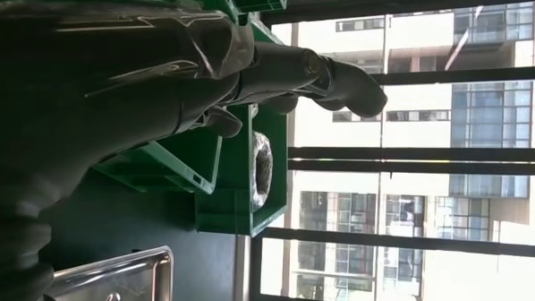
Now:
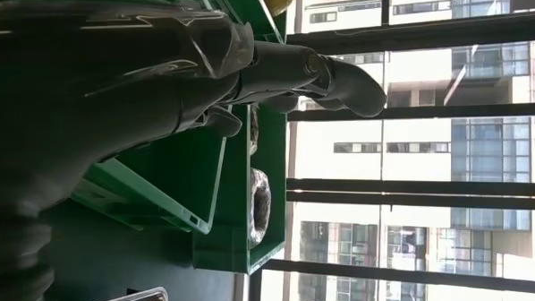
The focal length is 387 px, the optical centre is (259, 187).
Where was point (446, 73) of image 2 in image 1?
[448, 38]
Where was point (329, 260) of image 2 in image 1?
[328, 228]
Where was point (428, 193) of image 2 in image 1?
[428, 159]
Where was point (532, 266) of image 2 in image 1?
[529, 232]
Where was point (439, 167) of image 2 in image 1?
[439, 136]
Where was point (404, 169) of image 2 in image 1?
[404, 138]
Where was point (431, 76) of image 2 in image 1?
[432, 42]
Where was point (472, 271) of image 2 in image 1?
[469, 238]
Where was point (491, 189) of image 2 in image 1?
[490, 155]
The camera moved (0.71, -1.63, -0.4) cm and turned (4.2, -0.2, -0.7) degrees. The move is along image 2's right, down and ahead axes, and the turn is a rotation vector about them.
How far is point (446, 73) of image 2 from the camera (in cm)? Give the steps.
In image 1: (448, 38)
Lens distortion: small
Without the rotation = (448, 38) rotated by (-4.2, 0.2, 0.7) degrees = (447, 72)
Shift in x = 447 - 446 = 1 px, too small to triangulate
Estimated depth ≈ 293.4 cm
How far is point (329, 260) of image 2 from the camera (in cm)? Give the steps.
In image 1: (328, 228)
Lens distortion: small
Without the rotation = (328, 228) rotated by (-4.2, 0.2, 0.7) degrees = (329, 258)
Shift in y = 258 - 260 = -2 px, too small to triangulate
Estimated depth ≈ 321.4 cm
